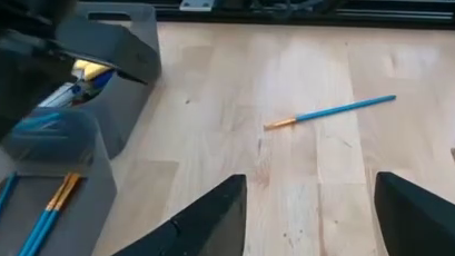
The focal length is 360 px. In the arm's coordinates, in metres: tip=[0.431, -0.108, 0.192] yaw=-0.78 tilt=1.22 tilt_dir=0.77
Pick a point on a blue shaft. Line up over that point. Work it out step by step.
Blue shaft: pixel (303, 117)
Spot straight below the gripper: below the image
Offset right in the image ≈ 0.027 m
Offset up in the image ≈ 0.245 m
Image right, in the arm's axes = (cos(yaw), sin(yaw)) = (cos(-0.78), sin(-0.78)) = (0.711, -0.703)
Image up, in the arm's axes = (-sin(yaw), cos(yaw)) = (0.703, 0.711)
Move = offset right * image right + offset up * image up = 0.027 * (0.711, -0.703) + 0.245 * (0.703, 0.711) = (0.191, 0.155) m
Goal = tip + move = (0.431, -0.108) + (0.191, 0.155) = (0.622, 0.047) m
Distance to move = sqrt(0.191^2 + 0.155^2) = 0.246 m
Lined up before the move (within 0.02 m)? 0.246 >= 0.02, so no
